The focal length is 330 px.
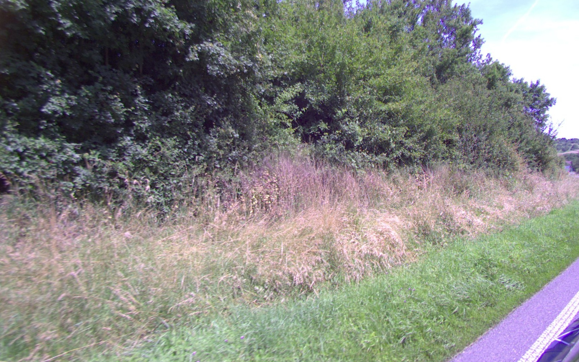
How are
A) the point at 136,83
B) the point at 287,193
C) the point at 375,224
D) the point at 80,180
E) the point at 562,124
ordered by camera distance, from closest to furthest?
1. the point at 80,180
2. the point at 136,83
3. the point at 375,224
4. the point at 287,193
5. the point at 562,124

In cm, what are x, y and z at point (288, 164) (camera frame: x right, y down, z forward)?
(-2, -38, 787)

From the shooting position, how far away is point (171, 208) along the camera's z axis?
20.7ft

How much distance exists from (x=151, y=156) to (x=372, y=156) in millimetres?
6711

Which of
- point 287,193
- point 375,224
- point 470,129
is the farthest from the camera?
point 470,129

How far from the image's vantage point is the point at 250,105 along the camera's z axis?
8.20 meters

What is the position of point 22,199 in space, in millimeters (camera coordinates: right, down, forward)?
(-4009, 268, 5127)

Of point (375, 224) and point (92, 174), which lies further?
point (375, 224)

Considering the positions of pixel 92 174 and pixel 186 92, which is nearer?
pixel 92 174

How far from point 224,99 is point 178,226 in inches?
135

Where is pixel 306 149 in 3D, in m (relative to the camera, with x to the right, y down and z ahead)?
(0.47, -0.83, 9.16)

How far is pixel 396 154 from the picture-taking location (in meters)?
11.1

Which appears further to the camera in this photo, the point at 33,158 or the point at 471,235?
the point at 471,235

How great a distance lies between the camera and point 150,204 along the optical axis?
602 cm

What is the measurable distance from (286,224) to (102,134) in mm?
3845

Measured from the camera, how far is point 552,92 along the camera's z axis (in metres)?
46.6

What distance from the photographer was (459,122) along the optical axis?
15221mm

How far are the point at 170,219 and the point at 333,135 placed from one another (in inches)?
186

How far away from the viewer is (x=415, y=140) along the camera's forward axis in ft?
39.9

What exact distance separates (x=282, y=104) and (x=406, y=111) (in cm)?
464

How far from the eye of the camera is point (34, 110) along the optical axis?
533cm

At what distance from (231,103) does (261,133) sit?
1.73 meters

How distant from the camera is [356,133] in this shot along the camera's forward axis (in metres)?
9.51
